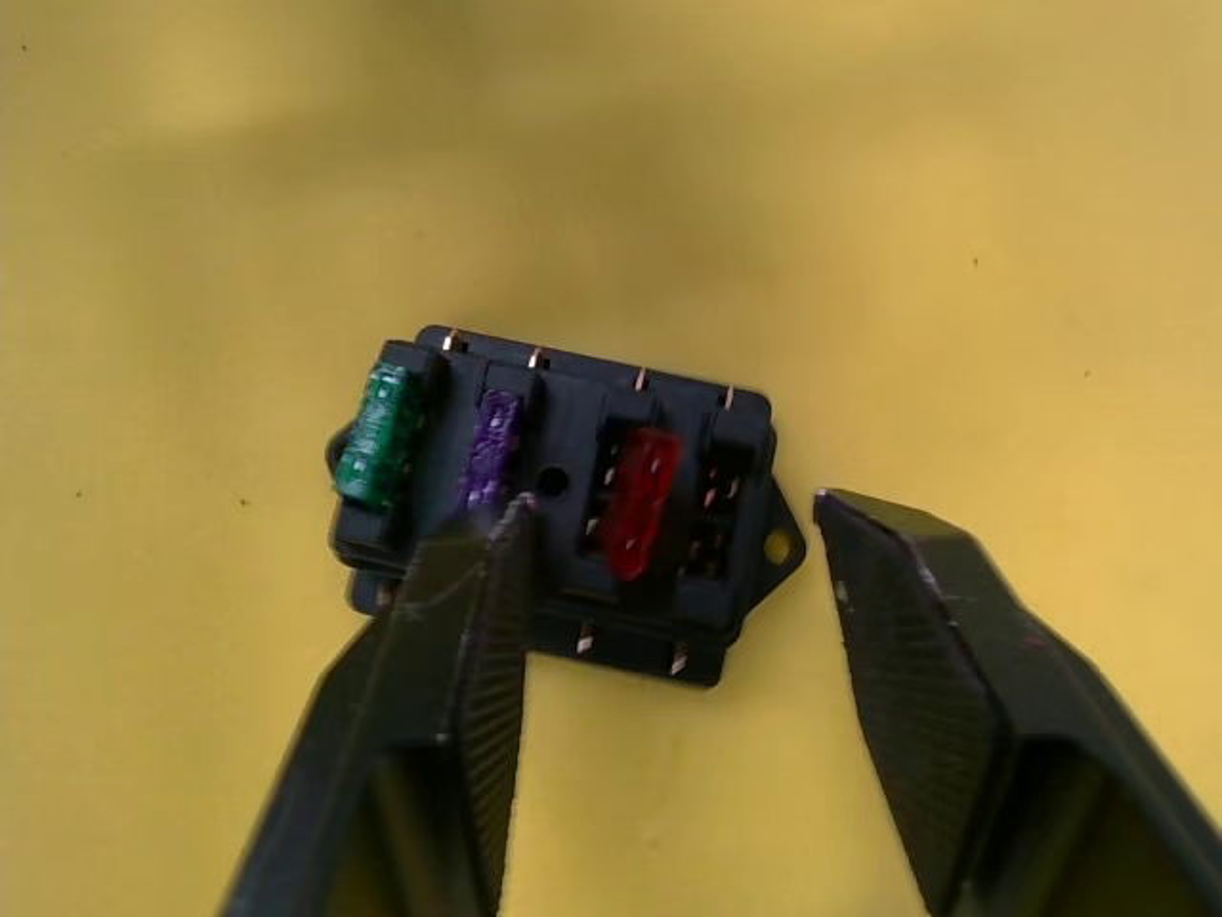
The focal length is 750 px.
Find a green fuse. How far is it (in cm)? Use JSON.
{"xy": [384, 430], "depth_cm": 11.0}
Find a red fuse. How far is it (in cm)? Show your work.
Location: (638, 501)
Opposite edges: (615, 573), (659, 429)
Apparent size = sqrt((659 - 615)^2 + (573 - 429)^2) = 151 px
True size ≈ 2.2 cm
Depth = focal length * true size / apparent size = 750 * 2.2 / 151 = 10.9 cm
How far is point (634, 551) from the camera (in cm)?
11.0
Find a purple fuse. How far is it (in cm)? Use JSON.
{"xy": [495, 449], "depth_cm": 11.0}
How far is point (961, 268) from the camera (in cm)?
14.4
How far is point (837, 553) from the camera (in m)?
0.096
